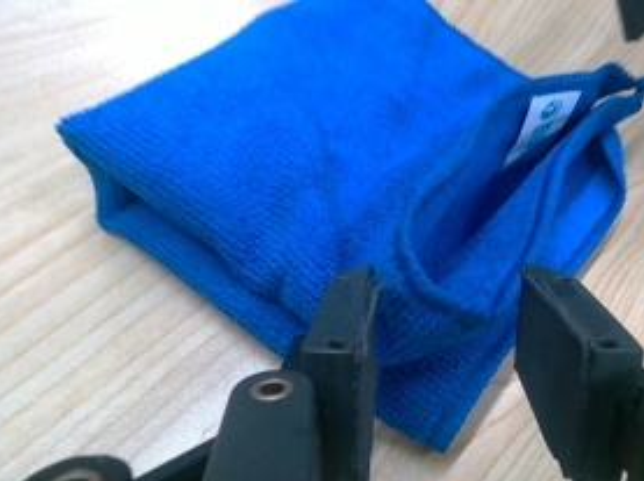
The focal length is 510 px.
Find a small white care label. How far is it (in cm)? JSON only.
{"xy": [549, 108], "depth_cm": 16.1}
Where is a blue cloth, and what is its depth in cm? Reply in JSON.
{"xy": [298, 161], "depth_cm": 14.6}
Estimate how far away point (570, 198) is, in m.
0.17
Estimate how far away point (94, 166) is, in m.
0.14
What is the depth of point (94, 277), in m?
0.15
